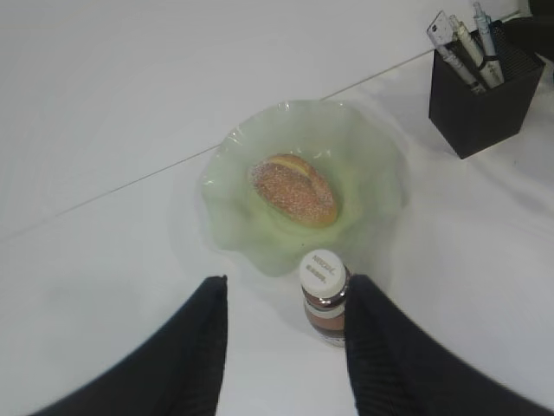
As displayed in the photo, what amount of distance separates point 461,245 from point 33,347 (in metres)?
0.500

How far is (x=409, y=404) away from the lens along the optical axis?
7.0cm

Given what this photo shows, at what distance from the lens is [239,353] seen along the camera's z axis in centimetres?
44.4

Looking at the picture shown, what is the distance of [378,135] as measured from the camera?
1.526 feet

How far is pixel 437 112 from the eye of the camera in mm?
486

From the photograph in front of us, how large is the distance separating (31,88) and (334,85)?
1.731 feet

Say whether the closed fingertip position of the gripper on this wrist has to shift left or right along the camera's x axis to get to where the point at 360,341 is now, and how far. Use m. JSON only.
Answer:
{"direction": "right", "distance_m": 0.017}

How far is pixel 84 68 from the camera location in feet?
2.398

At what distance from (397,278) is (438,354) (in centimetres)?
37.5

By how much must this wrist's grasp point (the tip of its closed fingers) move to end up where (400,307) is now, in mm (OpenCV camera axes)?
(120, 81, 305)

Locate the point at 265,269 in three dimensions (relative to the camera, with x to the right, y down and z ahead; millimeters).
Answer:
(-12, 75, 426)

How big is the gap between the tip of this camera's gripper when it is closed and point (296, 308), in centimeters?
34.2

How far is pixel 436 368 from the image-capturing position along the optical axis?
0.075 m

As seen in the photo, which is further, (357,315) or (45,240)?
(45,240)

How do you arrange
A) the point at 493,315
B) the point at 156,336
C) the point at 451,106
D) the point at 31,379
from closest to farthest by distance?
the point at 156,336 → the point at 493,315 → the point at 451,106 → the point at 31,379

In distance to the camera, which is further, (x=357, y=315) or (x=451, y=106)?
(x=451, y=106)

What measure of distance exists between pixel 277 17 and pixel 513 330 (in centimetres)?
53.2

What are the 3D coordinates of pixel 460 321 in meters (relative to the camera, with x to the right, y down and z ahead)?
(0.173, 0.120, 0.406)

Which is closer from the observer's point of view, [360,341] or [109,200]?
[360,341]

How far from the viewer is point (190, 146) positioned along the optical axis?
0.593m

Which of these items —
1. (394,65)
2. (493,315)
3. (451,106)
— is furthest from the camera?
(394,65)

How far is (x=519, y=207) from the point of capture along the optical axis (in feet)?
1.451

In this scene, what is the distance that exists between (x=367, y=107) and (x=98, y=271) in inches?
15.70

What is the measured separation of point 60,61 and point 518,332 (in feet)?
2.597

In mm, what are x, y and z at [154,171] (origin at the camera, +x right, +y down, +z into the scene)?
(-170, -32, 589)

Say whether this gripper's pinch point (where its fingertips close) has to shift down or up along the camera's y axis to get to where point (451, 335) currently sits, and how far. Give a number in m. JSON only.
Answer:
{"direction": "down", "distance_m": 0.101}

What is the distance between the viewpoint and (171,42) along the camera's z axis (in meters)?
0.703
